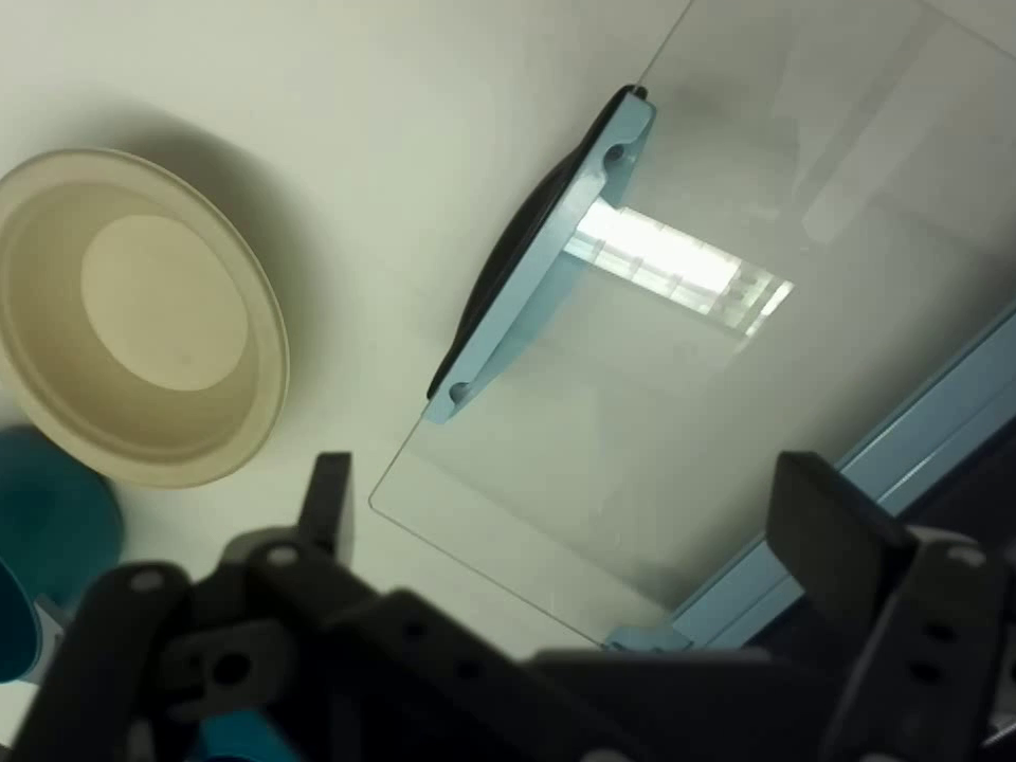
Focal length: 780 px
To group a napkin with the beige bowl @ [118, 289], which side of the photo, left or right, should it be placed on?
left

A vertical line starts at the photo's centre and slides sideways. To cross the beige bowl @ [118, 289] before reaching a side edge, which way should it slide, right or left?
left

